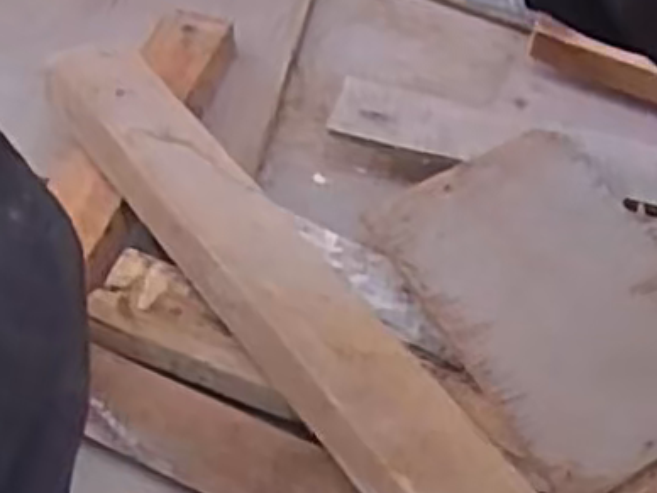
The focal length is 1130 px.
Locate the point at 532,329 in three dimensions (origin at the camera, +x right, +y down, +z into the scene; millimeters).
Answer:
(132, 54, 725)

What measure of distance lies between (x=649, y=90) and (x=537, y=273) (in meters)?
0.189

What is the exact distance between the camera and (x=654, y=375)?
694 millimetres

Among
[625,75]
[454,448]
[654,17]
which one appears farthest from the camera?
[625,75]

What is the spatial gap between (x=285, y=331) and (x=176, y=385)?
0.362 ft

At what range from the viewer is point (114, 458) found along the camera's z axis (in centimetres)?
75.8

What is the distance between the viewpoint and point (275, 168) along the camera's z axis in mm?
934

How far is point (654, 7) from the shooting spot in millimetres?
237

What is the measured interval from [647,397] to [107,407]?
0.347 metres

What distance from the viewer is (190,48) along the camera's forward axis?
3.075 feet

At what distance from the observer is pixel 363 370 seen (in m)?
0.670

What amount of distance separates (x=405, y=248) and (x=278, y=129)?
0.744 feet

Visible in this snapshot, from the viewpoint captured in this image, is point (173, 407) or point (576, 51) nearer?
point (173, 407)

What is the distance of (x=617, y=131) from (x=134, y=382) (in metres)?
0.402

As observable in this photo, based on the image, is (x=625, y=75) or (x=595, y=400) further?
(x=625, y=75)

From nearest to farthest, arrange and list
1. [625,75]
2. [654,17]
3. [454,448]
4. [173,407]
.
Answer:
[654,17] → [454,448] → [173,407] → [625,75]

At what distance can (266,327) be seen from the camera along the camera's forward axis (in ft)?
2.268

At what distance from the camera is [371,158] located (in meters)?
0.897

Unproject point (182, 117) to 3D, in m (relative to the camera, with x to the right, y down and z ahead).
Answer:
(-0.102, -0.090, 0.802)

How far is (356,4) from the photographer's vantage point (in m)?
1.032

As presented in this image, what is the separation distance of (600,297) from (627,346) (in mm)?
40

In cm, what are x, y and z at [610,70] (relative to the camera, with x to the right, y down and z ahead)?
(21.4, -13.3, 84.9)

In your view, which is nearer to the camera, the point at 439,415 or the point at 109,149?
the point at 439,415
